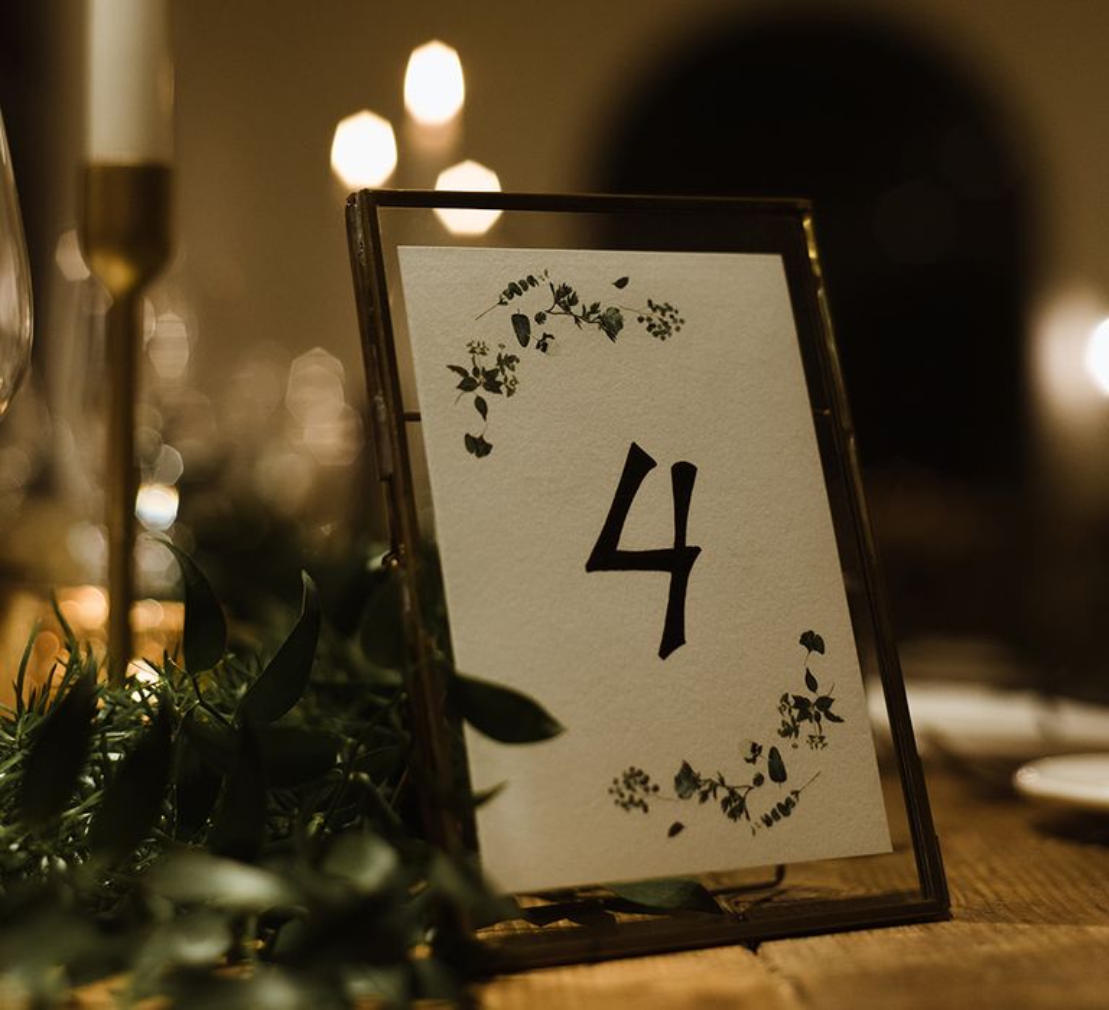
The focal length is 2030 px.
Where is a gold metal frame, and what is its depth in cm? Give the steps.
Pixel: (849, 537)
Edge pixels: (543, 196), (757, 941)
Size in pixels = sqrt((757 - 543)^2 + (941 - 196)^2) = 775 px
Actual size ≈ 18.3 cm
Distance from the camera = focal length * actual size / size in pixels = 2030 * 18.3 / 775 = 47.9 cm
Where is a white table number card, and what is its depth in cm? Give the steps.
Pixel: (638, 561)
Edge pixels: (556, 250), (721, 869)
Size in pixels = sqrt((721 - 556)^2 + (869 - 250)^2) = 641 px
Actual size ≈ 15.1 cm
Distance from the camera = focal length * actual size / size in pixels = 2030 * 15.1 / 641 = 47.8 cm
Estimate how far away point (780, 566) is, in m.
0.493
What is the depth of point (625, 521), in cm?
47.7
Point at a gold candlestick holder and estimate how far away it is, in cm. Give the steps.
Pixel: (124, 276)
Edge pixels: (116, 683), (129, 168)
Size in pixels = sqrt((129 - 116)^2 + (683 - 168)^2) = 515 px
Actual size ≈ 14.4 cm
Distance from the camera = focal length * actual size / size in pixels = 2030 * 14.4 / 515 = 56.8 cm
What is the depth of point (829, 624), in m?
0.493
